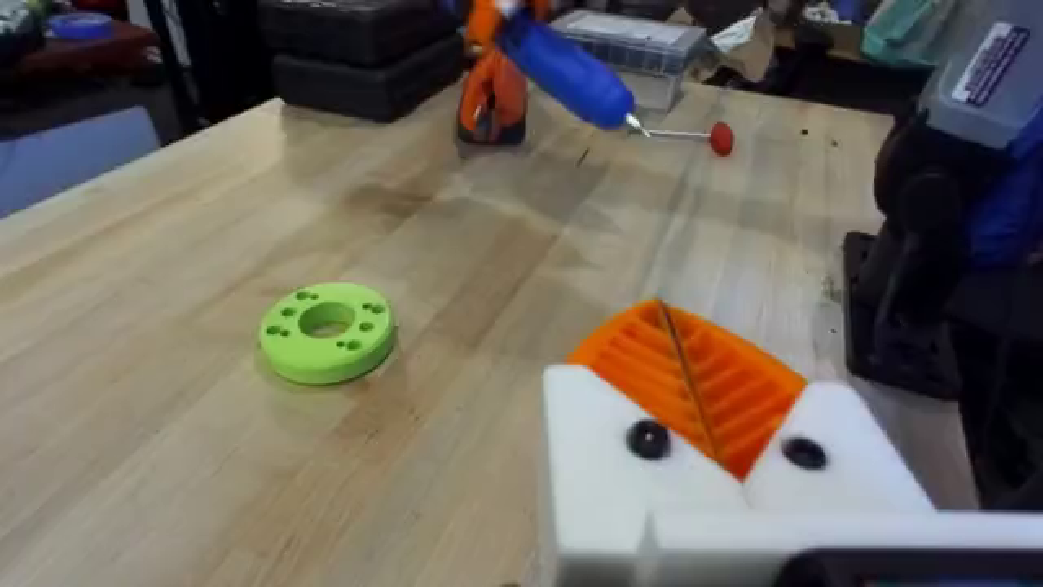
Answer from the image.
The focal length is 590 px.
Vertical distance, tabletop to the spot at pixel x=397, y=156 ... 0.0 in
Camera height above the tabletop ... 11.3 in
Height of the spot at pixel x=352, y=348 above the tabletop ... 0.7 in
